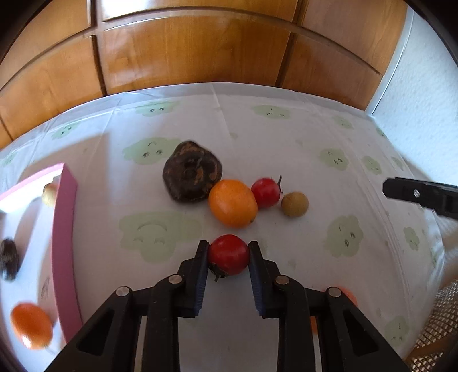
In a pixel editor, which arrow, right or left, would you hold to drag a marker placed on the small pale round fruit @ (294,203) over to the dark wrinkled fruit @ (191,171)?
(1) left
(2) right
1
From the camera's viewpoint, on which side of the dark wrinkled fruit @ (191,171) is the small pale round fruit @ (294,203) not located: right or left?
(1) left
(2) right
1
